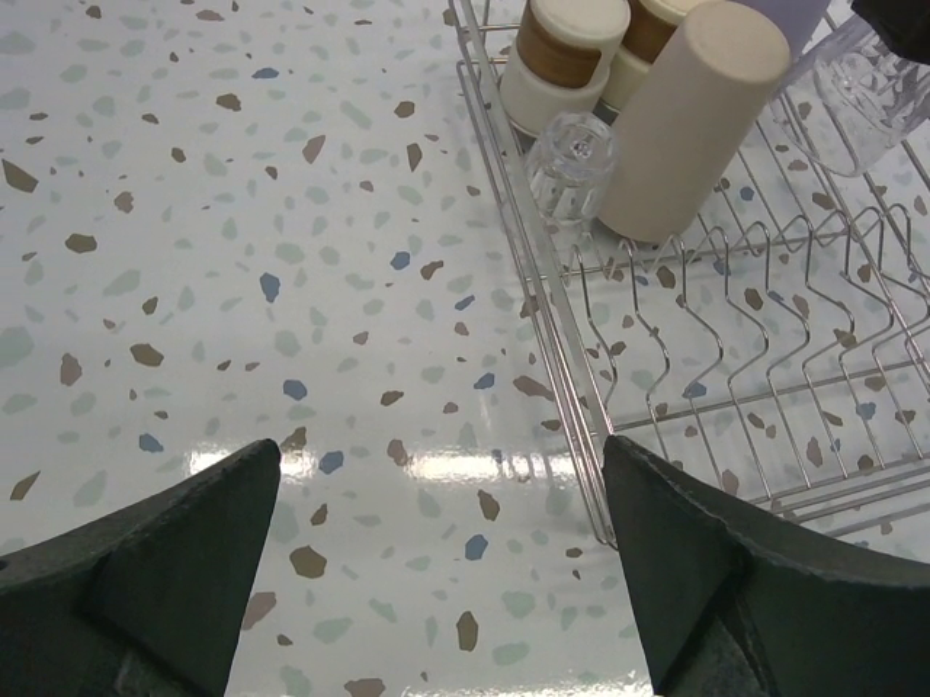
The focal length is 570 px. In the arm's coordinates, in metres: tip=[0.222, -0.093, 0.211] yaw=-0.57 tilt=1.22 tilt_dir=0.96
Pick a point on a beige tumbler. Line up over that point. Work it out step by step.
Beige tumbler: pixel (683, 127)
Going straight down, the gripper lands at: (411, 517)
Gap right in the image ≈ 0.138 m
Gap up in the image ≈ 0.201 m
Image right, in the arm's axes = (cos(yaw), sin(yaw)) = (cos(-0.57), sin(-0.57)) = (0.842, -0.540)
Image up, in the arm's axes = (-sin(yaw), cos(yaw)) = (0.540, 0.842)
Move = gap right * image right + gap up * image up = 0.138 * (0.842, -0.540) + 0.201 * (0.540, 0.842) = (0.225, 0.095) m
New position = tip + move = (0.222, -0.093) + (0.225, 0.095) = (0.447, 0.002) m
Length of the move = sqrt(0.225^2 + 0.095^2) = 0.244 m
Lined up before the move (within 0.02 m)? 0.244 >= 0.02, so no
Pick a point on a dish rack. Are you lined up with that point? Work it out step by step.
Dish rack: pixel (750, 347)
Going straight down, the gripper lands at: (411, 517)
Gap right in the image ≈ 0.244 m
Gap up in the image ≈ 0.124 m
Image right, in the arm's axes = (cos(yaw), sin(yaw)) = (cos(-0.57), sin(-0.57)) = (0.842, -0.540)
Image up, in the arm's axes = (-sin(yaw), cos(yaw)) = (0.540, 0.842)
Move = gap right * image right + gap up * image up = 0.244 * (0.842, -0.540) + 0.124 * (0.540, 0.842) = (0.272, -0.027) m
New position = tip + move = (0.222, -0.093) + (0.272, -0.027) = (0.494, -0.120) m
Length of the move = sqrt(0.272^2 + (-0.027)^2) = 0.273 m
Lined up (within 0.02 m)? 0.273 >= 0.02, so no
